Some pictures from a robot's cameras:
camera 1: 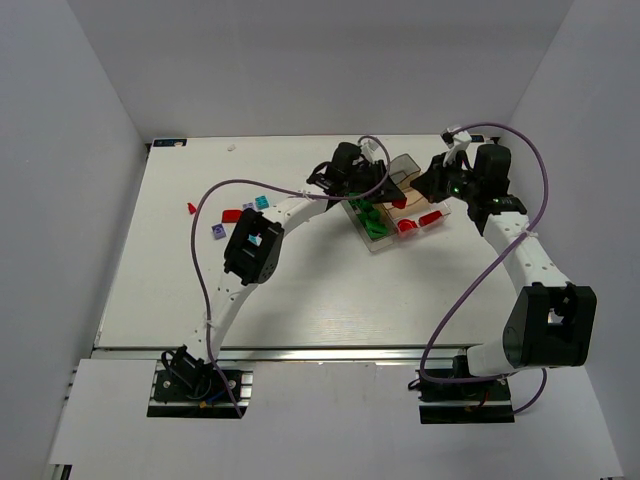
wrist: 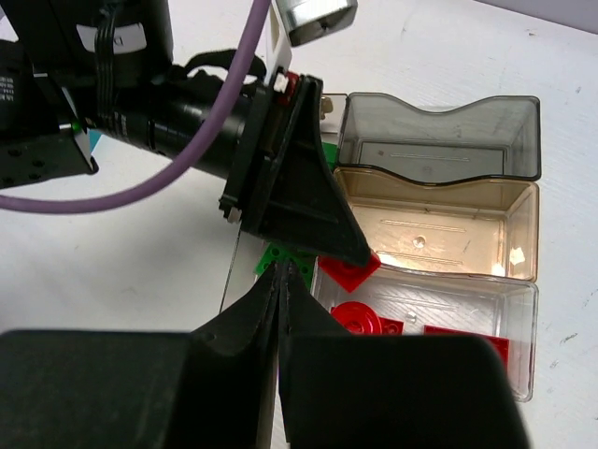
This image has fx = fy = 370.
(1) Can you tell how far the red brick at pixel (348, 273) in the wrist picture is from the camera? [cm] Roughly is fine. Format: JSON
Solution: {"estimate_cm": 27}
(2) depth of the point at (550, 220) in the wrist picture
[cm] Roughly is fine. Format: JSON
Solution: {"estimate_cm": 33}
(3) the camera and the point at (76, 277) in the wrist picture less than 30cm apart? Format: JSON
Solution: {"estimate": false}
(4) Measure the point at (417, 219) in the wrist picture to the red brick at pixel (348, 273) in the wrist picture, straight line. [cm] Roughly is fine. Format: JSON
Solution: {"estimate_cm": 13}
